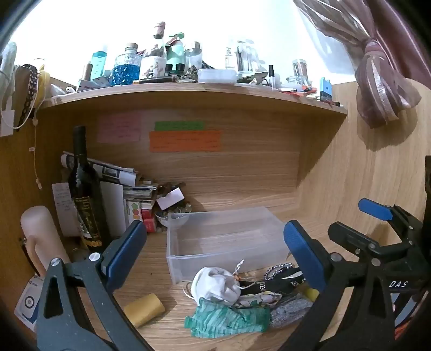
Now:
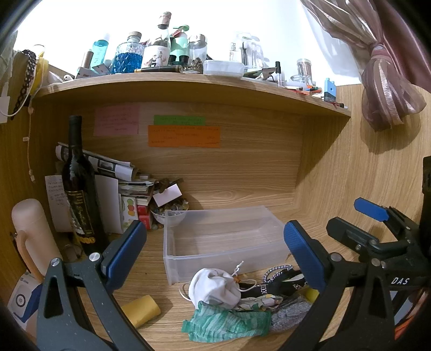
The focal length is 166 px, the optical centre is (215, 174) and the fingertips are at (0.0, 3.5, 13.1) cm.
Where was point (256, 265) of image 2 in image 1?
[257, 263]
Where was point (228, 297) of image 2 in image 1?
[228, 294]
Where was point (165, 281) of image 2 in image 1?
[169, 280]
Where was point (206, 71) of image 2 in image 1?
[201, 79]
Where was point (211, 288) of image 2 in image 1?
[212, 285]
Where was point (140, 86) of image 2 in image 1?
[139, 96]
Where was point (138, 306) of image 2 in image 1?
[143, 304]
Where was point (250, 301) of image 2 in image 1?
[250, 297]
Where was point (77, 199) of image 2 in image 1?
[84, 205]
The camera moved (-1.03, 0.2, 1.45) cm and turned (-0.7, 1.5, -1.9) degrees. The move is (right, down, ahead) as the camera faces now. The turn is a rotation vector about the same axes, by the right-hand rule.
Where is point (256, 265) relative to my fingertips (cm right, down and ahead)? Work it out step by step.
Same point in image 1: (257, 263)
Lens distortion: too large to triangulate
Depth by eye ≈ 28.6 cm
Right of the camera ≈ 8.1 cm
Down from the camera ≈ 17.8 cm
Offset = (right, down, depth) - fingertips = (8.1, 17.8, 28.6) - (0.0, 3.5, 13.1) = (8.1, 14.3, 15.5) cm
Between the fingers? no
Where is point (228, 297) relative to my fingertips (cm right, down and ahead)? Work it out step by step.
Same point in image 1: (228, 294)
Lens distortion: too large to triangulate
Depth by eye ≈ 17.9 cm
Right of the camera ≈ 1.7 cm
Down from the camera ≈ 16.6 cm
Offset = (right, down, depth) - fingertips = (1.7, 16.6, 17.9) - (0.0, 3.5, 13.1) = (1.7, 13.1, 4.8) cm
Between the fingers? no
